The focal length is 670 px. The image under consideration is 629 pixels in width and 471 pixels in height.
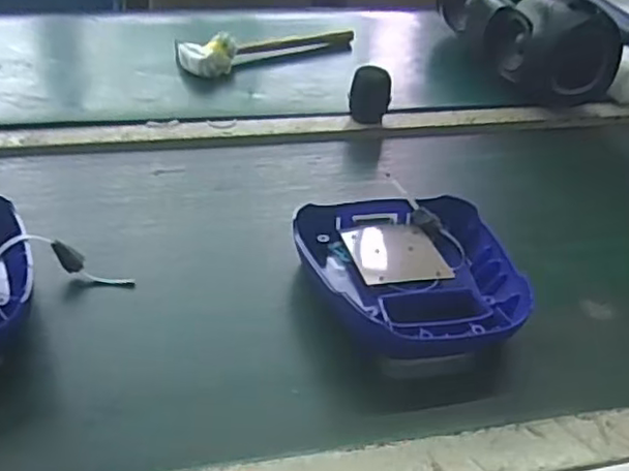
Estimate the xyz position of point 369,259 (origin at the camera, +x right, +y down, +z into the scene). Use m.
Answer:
(0.045, 0.020, 0.558)

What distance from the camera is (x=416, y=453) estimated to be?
0.42 metres

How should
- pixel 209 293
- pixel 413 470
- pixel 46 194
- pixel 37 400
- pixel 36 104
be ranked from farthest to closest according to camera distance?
pixel 36 104
pixel 46 194
pixel 209 293
pixel 37 400
pixel 413 470

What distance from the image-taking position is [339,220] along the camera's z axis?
0.60 metres

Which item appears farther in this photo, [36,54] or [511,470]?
[36,54]

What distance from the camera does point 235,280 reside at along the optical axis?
1.867ft

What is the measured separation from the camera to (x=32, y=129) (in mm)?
726

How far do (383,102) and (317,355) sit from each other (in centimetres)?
37.3

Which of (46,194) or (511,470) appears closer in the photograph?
(511,470)

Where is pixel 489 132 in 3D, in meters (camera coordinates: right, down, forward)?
(0.208, -0.123, 0.814)

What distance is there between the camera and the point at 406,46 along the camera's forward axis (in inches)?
39.26

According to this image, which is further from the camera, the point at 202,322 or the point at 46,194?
the point at 46,194

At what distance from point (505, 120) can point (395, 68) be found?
0.23 m

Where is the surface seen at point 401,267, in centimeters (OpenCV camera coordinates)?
(7.1, 2.6, 55.2)

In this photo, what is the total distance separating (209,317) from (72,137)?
0.988 feet

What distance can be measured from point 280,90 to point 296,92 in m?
0.02

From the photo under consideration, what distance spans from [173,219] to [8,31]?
0.53 metres

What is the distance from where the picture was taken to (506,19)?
2.786 ft

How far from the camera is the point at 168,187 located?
663 millimetres

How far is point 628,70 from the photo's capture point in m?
0.88

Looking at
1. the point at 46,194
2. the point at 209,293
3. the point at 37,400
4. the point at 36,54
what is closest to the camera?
the point at 37,400

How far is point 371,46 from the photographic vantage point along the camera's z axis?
3.285ft

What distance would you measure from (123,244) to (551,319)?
1.192ft
